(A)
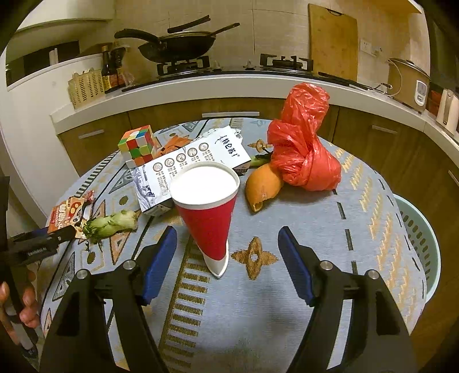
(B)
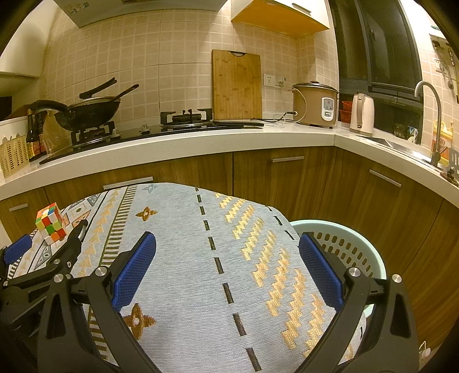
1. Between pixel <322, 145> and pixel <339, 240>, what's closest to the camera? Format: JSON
{"estimate": "pixel <339, 240>"}
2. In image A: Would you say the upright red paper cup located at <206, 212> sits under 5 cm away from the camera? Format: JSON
{"estimate": false}
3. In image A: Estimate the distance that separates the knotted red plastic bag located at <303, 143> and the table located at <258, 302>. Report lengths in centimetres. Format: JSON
{"estimate_cm": 16.6}
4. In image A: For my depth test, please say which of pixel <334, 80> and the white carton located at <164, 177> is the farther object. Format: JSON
{"estimate": "pixel <334, 80>"}
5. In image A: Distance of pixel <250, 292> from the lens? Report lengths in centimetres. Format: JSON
{"estimate_cm": 13.2}
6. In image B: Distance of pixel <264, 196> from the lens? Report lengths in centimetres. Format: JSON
{"estimate_cm": 60.2}
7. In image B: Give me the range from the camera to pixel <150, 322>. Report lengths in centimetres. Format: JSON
{"estimate_cm": 12.6}
